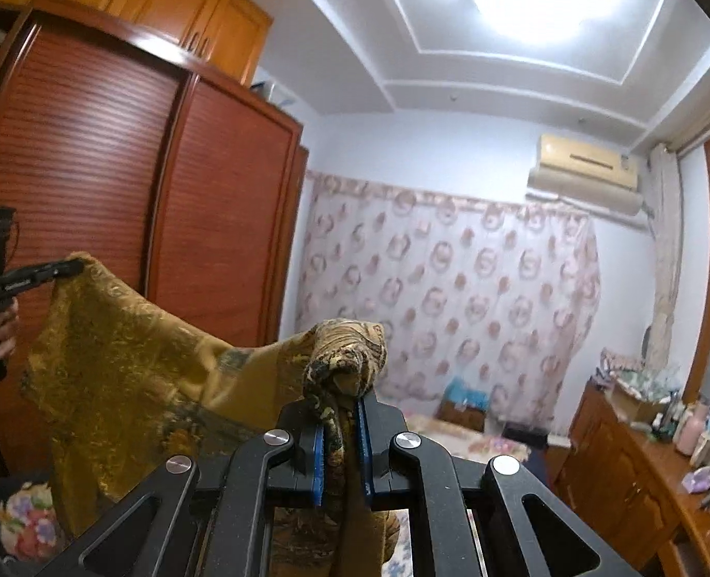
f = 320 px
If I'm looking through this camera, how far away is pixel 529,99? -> 161.5 cm
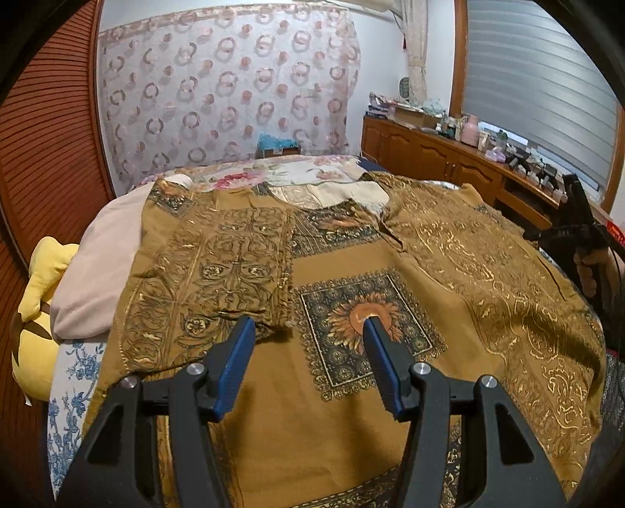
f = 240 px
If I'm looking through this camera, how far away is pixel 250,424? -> 10.8 cm
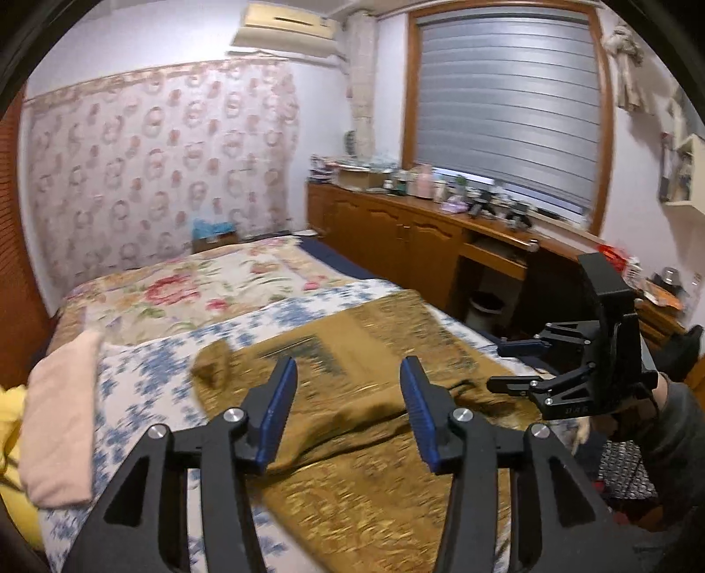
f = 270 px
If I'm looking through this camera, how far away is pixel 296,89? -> 175.1 cm
